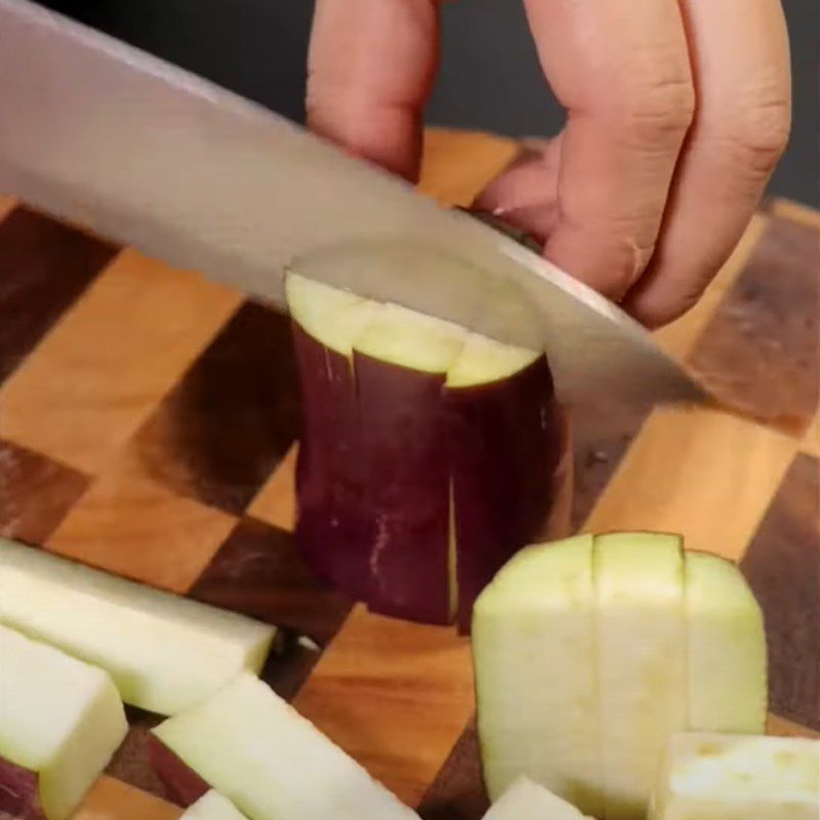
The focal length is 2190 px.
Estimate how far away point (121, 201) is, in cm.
48.6
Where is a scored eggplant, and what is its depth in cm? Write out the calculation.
Pixel: (419, 454)
Edges: (352, 294), (468, 626)
Size in the image = √((468 - 352)² + (626 - 294)²) = 352 px
Physical size ≈ 8.0 cm
Distance from the camera = focal length × physical size / size in the image = 2190 × 8.0 / 352 = 49.8 cm
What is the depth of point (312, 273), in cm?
48.6
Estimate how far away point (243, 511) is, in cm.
53.9
